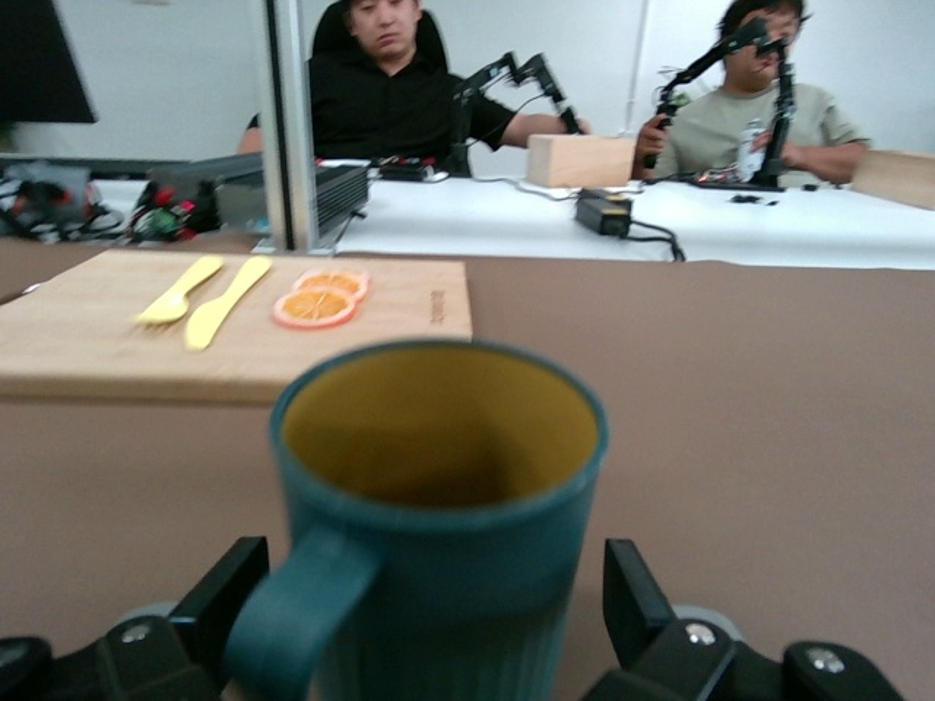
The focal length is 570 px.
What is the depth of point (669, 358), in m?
0.40
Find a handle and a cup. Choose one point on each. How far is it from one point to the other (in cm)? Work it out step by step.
Handle: at (289, 617), depth ≈ 9.7 cm
Cup: at (440, 460), depth ≈ 17.8 cm
Offset in the image plane ≈ 2.5 cm
Depth offset = 17.8 - 9.7 = 8.1 cm
Distance = sqrt(offset in the image plane^2 + depth offset^2) = sqrt(2.5^2 + 8.1^2) = 8.5 cm
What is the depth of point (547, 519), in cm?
11.5
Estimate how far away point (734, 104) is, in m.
1.49
